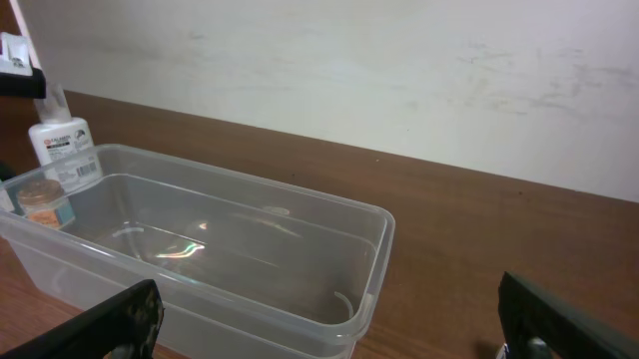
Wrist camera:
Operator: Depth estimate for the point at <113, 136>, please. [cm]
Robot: 63.3
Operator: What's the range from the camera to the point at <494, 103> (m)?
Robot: 0.527
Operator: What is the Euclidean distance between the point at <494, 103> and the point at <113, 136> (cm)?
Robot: 70.1
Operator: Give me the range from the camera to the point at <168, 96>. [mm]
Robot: 779
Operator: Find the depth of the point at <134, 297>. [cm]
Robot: 8.0
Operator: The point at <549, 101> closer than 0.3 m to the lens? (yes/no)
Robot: no
